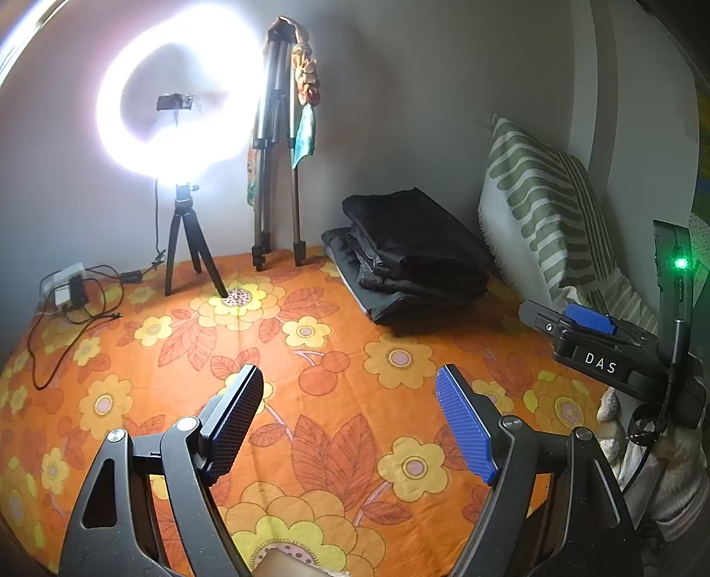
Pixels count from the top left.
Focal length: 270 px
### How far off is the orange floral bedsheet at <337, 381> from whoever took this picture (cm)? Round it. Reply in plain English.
That's 30 centimeters.

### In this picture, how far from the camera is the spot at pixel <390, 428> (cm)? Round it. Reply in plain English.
Depth: 25 centimeters.

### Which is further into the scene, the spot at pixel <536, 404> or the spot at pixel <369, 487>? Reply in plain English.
The spot at pixel <536, 404> is deeper.

